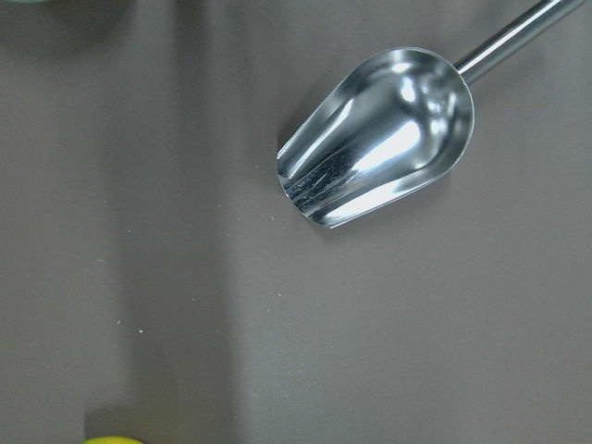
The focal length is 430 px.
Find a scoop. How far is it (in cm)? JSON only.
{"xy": [391, 129], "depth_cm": 31.3}
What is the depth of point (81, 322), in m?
0.35
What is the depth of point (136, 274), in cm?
34.5
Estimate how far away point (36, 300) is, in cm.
34.7
